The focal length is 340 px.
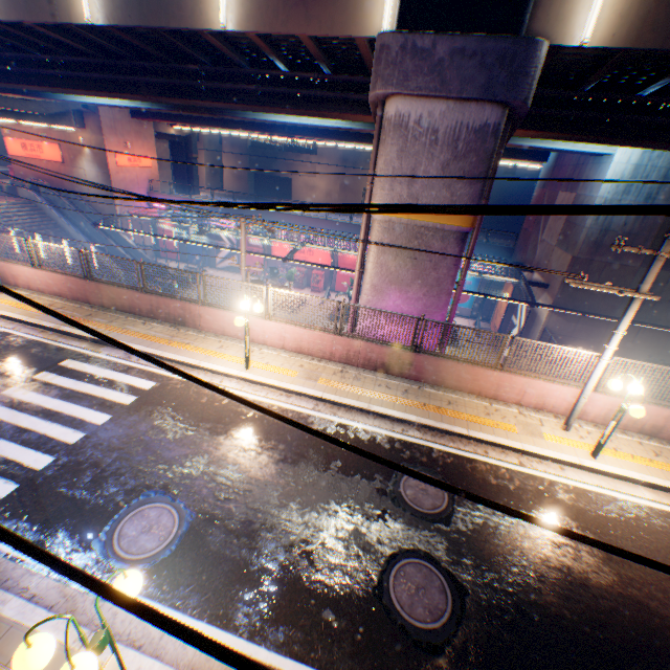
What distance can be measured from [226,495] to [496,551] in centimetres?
543

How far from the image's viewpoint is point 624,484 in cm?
829

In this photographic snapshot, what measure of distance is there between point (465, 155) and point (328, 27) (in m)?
5.41

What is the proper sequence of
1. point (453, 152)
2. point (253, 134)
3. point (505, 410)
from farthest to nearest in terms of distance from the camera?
point (253, 134) > point (505, 410) > point (453, 152)

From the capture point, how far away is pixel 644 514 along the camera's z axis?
24.8 feet

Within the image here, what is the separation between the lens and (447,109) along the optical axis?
907cm

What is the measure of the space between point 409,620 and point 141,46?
19.1 m

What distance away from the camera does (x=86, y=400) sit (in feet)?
29.2

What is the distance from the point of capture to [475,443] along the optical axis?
29.6ft

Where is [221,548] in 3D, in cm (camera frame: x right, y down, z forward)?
(-202, 380, 597)

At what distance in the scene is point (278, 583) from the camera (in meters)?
5.57

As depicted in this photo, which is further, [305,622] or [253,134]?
[253,134]

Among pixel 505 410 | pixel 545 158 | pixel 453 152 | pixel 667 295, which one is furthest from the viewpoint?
pixel 545 158

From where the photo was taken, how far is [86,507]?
636 cm

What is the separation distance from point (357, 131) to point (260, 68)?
7091 millimetres

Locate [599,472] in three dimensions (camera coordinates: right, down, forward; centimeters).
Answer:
(666, 347, 845)

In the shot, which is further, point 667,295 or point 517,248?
point 517,248

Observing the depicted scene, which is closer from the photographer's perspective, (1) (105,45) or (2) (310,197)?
(1) (105,45)

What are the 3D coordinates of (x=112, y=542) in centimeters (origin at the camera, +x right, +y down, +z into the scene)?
(-389, 363, 586)

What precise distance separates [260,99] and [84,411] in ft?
43.9

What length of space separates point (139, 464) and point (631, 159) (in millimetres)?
22939

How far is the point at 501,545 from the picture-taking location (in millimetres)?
6559

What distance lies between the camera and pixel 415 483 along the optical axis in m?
7.67
